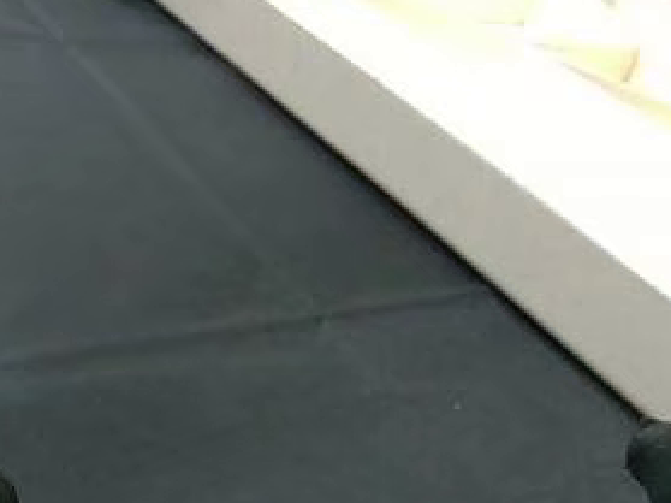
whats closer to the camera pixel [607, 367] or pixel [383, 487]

Pixel [383, 487]

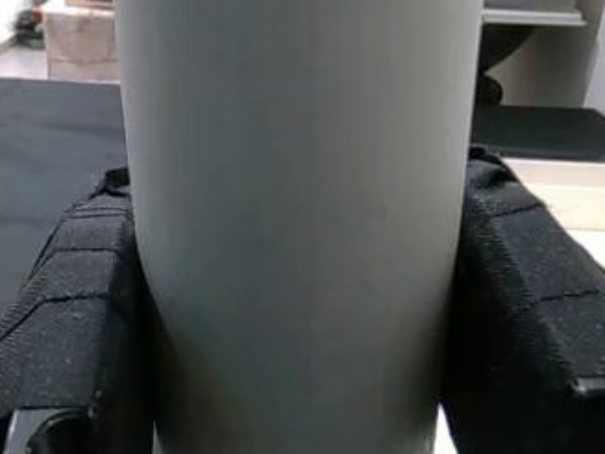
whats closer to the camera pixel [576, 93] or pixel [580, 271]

Pixel [580, 271]

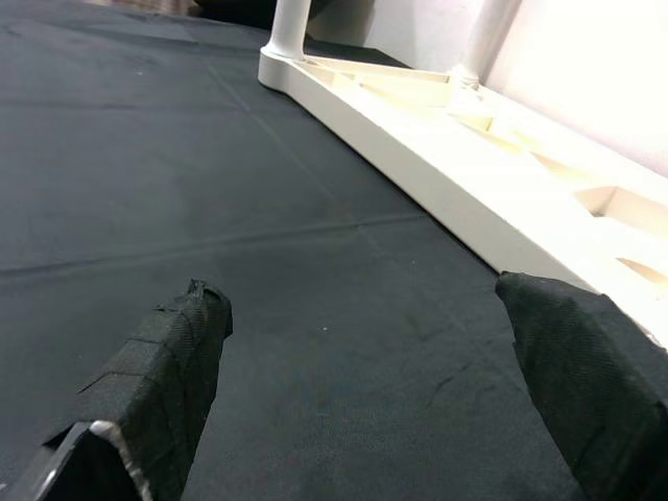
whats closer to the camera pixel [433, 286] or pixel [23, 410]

Pixel [23, 410]

